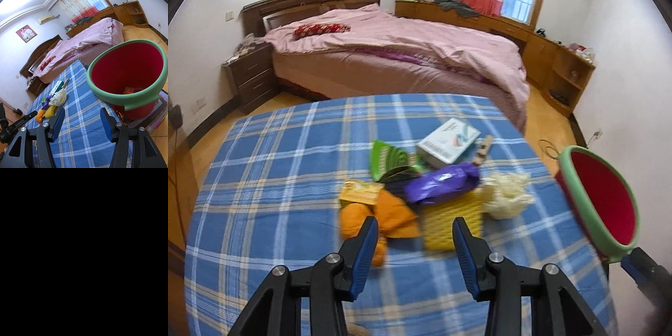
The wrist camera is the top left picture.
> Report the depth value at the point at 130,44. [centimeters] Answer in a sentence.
The z-distance from the camera to the point at 130,44 is 23.7 cm.
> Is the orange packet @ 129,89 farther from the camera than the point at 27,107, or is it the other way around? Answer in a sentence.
Of the orange packet @ 129,89 and the point at 27,107, the camera is farther from the point at 27,107.
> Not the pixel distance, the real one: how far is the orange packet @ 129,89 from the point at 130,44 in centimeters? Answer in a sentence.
The direct distance between the orange packet @ 129,89 and the point at 130,44 works out to 20.8 cm.
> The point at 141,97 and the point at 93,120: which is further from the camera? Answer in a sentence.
Seen from the camera, of the point at 141,97 and the point at 93,120 the further one is the point at 93,120.
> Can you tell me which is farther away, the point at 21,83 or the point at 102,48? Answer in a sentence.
Comparing the point at 102,48 and the point at 21,83, the more distant object is the point at 21,83.
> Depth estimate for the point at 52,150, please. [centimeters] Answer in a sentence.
From where the picture was taken, the point at 52,150 is about 16.3 cm away.
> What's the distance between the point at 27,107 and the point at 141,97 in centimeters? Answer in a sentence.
From the point at 27,107 to the point at 141,97 it is 242.4 cm.
